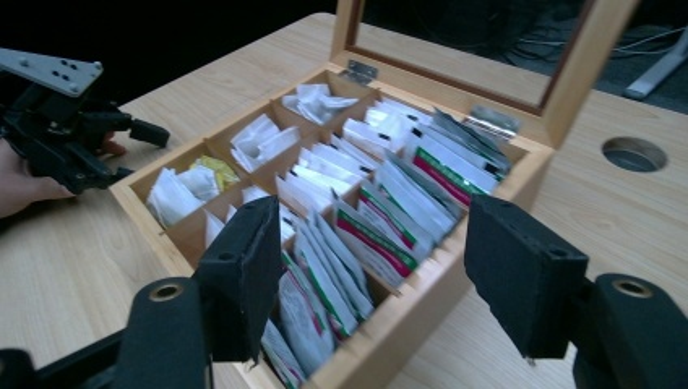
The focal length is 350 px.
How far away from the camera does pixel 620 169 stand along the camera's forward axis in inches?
12.17

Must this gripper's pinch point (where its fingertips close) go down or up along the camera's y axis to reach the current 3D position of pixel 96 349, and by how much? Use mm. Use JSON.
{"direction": "down", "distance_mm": 21}

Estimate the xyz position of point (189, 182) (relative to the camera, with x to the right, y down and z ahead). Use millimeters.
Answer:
(-119, -9, 272)

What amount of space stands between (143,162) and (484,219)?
1.393ft

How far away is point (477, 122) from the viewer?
0.866ft

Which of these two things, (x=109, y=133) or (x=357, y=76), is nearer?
(x=357, y=76)

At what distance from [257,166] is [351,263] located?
0.441ft

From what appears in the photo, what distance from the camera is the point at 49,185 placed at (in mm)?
333

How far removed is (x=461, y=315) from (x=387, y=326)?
0.10 metres

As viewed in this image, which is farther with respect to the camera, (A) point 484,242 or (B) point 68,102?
(B) point 68,102

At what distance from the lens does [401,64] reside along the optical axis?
30.4 cm

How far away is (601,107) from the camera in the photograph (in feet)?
1.21

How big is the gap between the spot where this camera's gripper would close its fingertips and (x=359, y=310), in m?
0.07

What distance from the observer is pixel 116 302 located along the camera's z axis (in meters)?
0.28

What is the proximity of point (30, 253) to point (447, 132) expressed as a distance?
39.1 centimetres

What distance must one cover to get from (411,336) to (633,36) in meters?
2.18

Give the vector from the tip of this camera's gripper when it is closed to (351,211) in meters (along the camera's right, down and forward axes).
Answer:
(-0.004, 0.004, 0.093)

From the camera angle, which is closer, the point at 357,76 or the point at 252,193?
the point at 252,193

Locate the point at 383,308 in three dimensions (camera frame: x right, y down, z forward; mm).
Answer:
(20, 56, 173)

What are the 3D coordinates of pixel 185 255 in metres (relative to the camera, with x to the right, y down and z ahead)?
(-0.109, 0.042, 0.244)

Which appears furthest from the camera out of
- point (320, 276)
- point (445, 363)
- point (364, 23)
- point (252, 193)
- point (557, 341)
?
point (364, 23)

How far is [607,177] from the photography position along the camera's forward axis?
304 millimetres

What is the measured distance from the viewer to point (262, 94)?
47.7 centimetres

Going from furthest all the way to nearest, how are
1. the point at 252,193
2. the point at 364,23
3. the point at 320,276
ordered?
1. the point at 364,23
2. the point at 252,193
3. the point at 320,276

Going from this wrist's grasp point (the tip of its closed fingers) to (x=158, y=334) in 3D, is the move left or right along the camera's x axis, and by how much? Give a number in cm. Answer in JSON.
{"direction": "left", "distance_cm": 3.8}

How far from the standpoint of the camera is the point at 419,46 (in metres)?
0.31

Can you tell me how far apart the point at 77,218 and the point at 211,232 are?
20.9 centimetres
